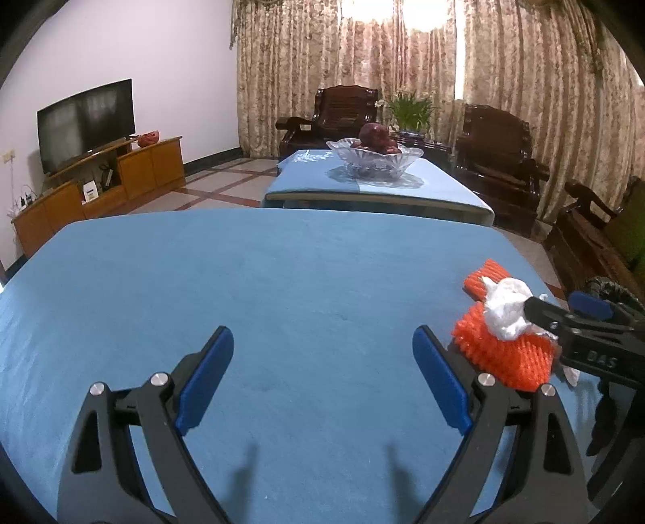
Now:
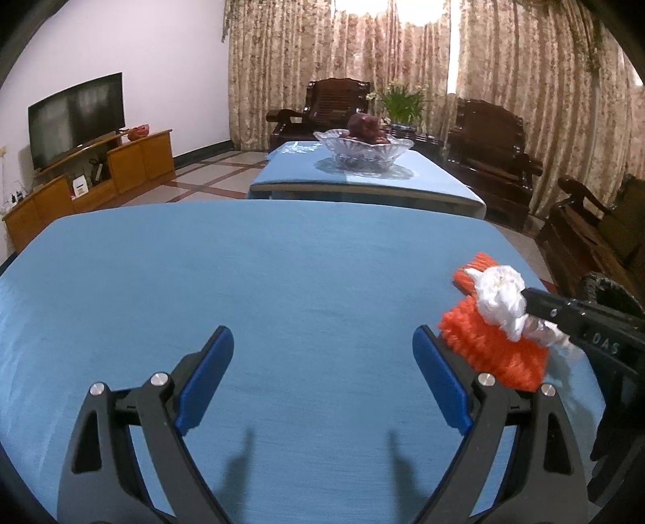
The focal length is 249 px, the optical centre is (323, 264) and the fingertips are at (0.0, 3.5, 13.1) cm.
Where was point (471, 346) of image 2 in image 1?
[482, 351]
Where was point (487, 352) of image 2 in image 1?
[496, 356]
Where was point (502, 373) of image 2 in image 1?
[510, 376]
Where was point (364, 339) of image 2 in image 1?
[367, 340]
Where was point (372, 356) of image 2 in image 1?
[374, 357]
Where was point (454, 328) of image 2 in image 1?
[467, 335]
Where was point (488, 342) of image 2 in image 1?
[497, 347]
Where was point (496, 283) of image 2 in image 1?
[503, 292]
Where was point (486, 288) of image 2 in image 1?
[494, 296]
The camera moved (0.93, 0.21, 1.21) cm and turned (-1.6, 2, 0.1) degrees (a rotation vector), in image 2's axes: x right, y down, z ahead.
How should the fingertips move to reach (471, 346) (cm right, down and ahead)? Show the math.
In image 1: (482, 351)
Lens distortion: too large to triangulate
Depth ~ 16.9 cm
Right of the camera ~ 12.0 cm
Down from the camera ~ 6.6 cm
From the fingertips = (right, down, depth) - fingertips = (12.0, 6.6, 16.9) - (0.0, 3.5, 13.1) = (12.0, 3.1, 3.8) cm
Between the fingers? no
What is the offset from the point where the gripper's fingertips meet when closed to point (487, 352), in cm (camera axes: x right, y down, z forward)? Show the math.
In image 1: (496, 356)
Lens distortion: too large to triangulate
Depth ~ 15.7 cm
Right of the camera ~ 13.0 cm
Down from the camera ~ 7.0 cm
From the fingertips = (right, down, depth) - fingertips = (13.0, 7.0, 15.7) - (0.0, 3.5, 13.1) = (13.0, 3.5, 2.6) cm
Between the fingers? no
